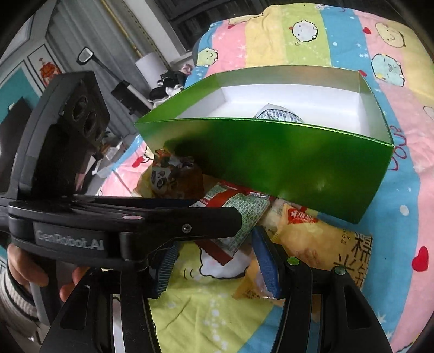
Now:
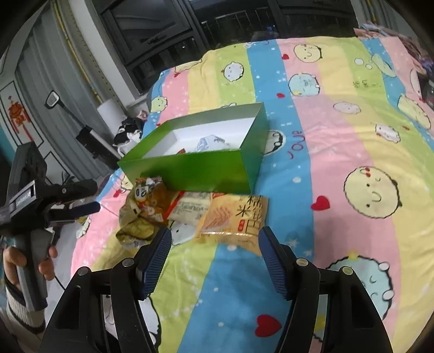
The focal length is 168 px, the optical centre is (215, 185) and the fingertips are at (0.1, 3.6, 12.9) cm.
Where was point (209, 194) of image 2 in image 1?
[279, 203]
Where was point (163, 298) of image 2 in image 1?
[171, 348]
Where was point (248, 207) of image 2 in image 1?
[352, 261]
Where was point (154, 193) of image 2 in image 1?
[181, 181]
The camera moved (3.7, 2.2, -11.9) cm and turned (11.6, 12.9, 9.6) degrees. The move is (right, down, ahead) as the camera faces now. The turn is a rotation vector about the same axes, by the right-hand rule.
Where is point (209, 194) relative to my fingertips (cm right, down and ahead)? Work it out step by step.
Match in image 1: (279, 203)
Lens distortion: small
Without the rotation = (279, 203) rotated by (-11.6, -12.9, -9.6) degrees = (245, 229)
Disparity in x = 245 - 209 = 36 px
Pixels from centre = 245 - 215 = 30 px
Depth = (focal length * move right - pixels from centre * move ahead) / disparity = (168 * 3.7 - 30 * (-11.9)) / 36 = (621.6 - (-357)) / 36 = 978.6 / 36 = 27.2 cm
Right of the camera = (x - centre x) * depth / focal length = (209 - 215) * 27.2 / 168 = -1.0 cm
Down from the camera = (y - centre y) * depth / focal length = (194 - 185) * 27.2 / 168 = 1.5 cm
Offset = (right, down, depth) - fingertips = (-1.0, 1.5, 27.2) - (0.1, 3.6, 12.9) = (-1.1, -2.1, 14.3) cm
Between the fingers? no
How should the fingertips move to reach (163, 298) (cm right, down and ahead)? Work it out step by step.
Match in image 1: (171, 348)
Lens distortion: too large to triangulate
Depth ~ 17.1 cm
Right of the camera ~ -6.6 cm
Down from the camera ~ 14.2 cm
Offset = (right, down, depth) - fingertips = (-6.6, 14.2, 17.1) - (0.1, 3.6, 12.9) = (-6.7, 10.6, 4.2) cm
Between the fingers? no
